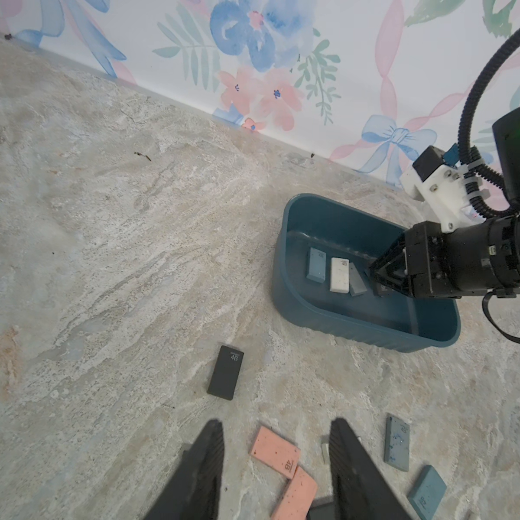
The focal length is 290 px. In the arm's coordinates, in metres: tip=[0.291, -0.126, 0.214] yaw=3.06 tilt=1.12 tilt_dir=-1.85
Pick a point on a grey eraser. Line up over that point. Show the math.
Grey eraser: at (398, 432)
Spot straight below the gripper: (193, 464)
Gap right in the image ≈ 0.216 m
Gap up in the image ≈ 0.030 m
Image right, in the arm's axes = (cos(yaw), sin(yaw)) = (cos(3.06), sin(3.06)) = (-0.997, 0.082)
Image up, in the arm's axes = (-sin(yaw), cos(yaw)) = (-0.082, -0.997)
Move = gap right × image right + gap up × image up = 0.216 × (-0.997, 0.082) + 0.030 × (-0.082, -0.997) = (-0.218, -0.012) m
New position = tip + move = (0.291, -0.126) + (-0.218, -0.012) = (0.073, -0.138) m
Distance to move = √((-0.218)² + (-0.012)²) = 0.218 m
Lined up before the move (within 0.02 m)? 0.218 ≥ 0.02, so no
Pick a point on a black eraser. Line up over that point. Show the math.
Black eraser: at (228, 365)
Spot straight below the gripper: (193, 464)
Gap right in the image ≈ 0.020 m
Gap up in the image ≈ 0.078 m
Image right, in the arm's axes = (cos(yaw), sin(yaw)) = (cos(3.06), sin(3.06)) = (-0.997, 0.082)
Image up, in the arm's axes = (-sin(yaw), cos(yaw)) = (-0.082, -0.997)
Move = gap right × image right + gap up × image up = 0.020 × (-0.997, 0.082) + 0.078 × (-0.082, -0.997) = (-0.026, -0.076) m
New position = tip + move = (0.291, -0.126) + (-0.026, -0.076) = (0.265, -0.202) m
Distance to move = √((-0.026)² + (-0.076)²) = 0.080 m
Lined up before the move (within 0.02 m)? 0.080 ≥ 0.02, so no
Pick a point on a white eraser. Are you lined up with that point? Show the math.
White eraser: at (337, 262)
Spot straight below the gripper: (193, 464)
Gap right in the image ≈ 0.157 m
Gap up in the image ≈ 0.219 m
Image right, in the arm's axes = (cos(yaw), sin(yaw)) = (cos(3.06), sin(3.06)) = (-0.997, 0.082)
Image up, in the arm's axes = (-sin(yaw), cos(yaw)) = (-0.082, -0.997)
Move = gap right × image right + gap up × image up = 0.157 × (-0.997, 0.082) + 0.219 × (-0.082, -0.997) = (-0.174, -0.205) m
New position = tip + move = (0.291, -0.126) + (-0.174, -0.205) = (0.117, -0.331) m
Distance to move = √((-0.174)² + (-0.205)²) = 0.269 m
Lined up (within 0.02 m)? 0.269 ≥ 0.02, so no
